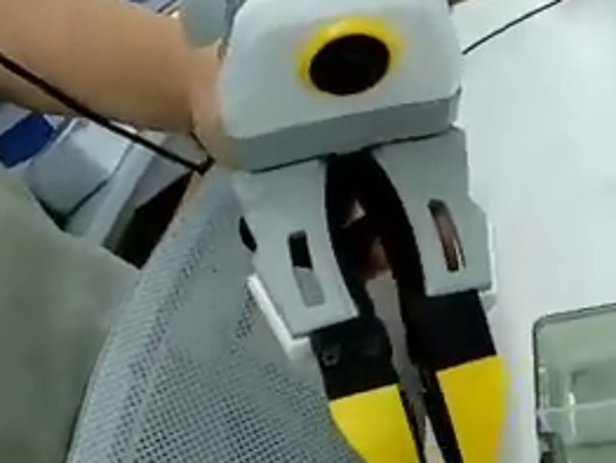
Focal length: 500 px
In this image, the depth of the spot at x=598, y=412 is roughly 18 cm.
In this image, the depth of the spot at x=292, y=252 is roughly 16 cm.
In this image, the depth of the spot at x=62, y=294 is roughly 28 cm.
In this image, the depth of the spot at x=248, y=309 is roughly 29 cm.
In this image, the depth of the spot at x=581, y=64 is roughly 42 cm.
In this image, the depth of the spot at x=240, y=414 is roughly 27 cm.
